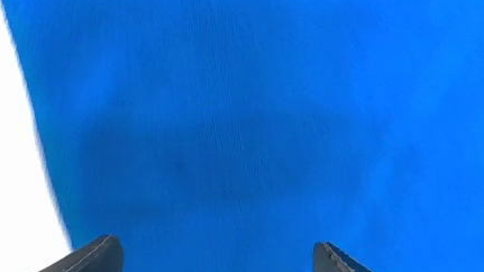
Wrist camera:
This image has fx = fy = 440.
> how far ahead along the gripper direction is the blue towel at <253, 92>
7.8 centimeters from the fingertips.
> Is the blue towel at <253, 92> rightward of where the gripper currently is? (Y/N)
Y
